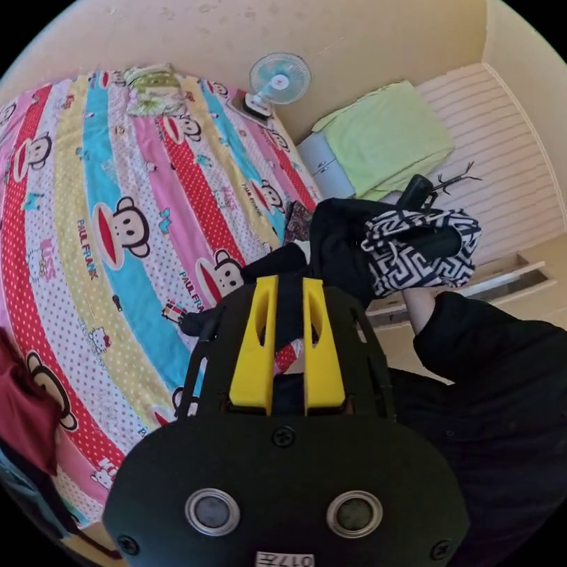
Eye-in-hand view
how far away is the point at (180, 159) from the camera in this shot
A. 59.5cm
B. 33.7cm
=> A
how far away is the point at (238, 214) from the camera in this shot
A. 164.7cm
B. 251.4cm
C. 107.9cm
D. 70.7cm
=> D
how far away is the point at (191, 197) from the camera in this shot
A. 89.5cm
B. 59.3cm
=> B
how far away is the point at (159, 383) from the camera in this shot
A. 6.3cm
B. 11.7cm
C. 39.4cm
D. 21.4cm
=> C
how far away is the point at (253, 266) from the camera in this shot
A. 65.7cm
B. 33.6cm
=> A
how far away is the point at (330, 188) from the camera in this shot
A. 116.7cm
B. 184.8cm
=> B
